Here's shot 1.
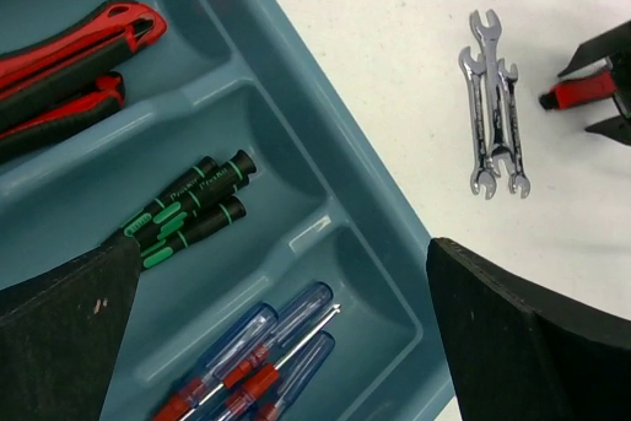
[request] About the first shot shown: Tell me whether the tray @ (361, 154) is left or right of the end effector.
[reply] right
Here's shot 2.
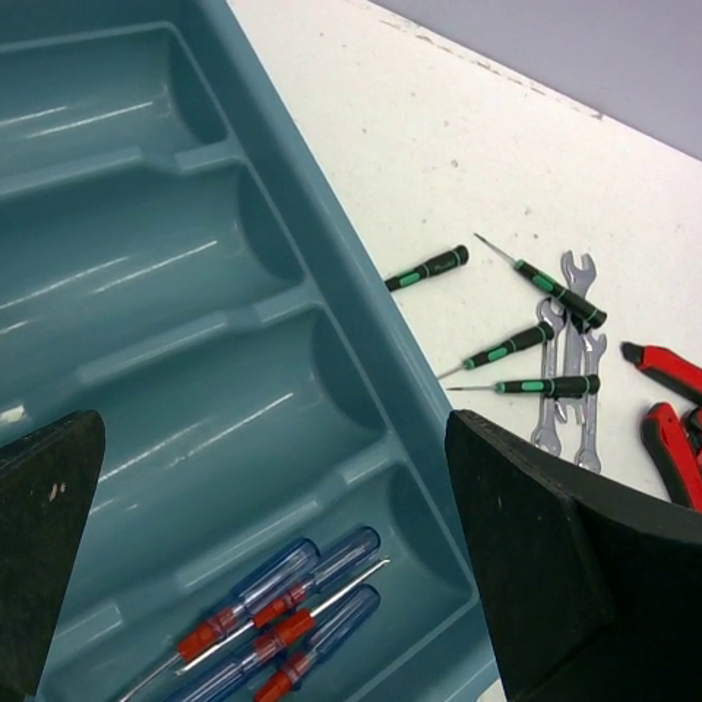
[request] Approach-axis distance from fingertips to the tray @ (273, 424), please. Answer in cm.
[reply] 13.8 centimetres
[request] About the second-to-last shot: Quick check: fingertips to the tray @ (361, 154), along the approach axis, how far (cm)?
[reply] 13.5 centimetres
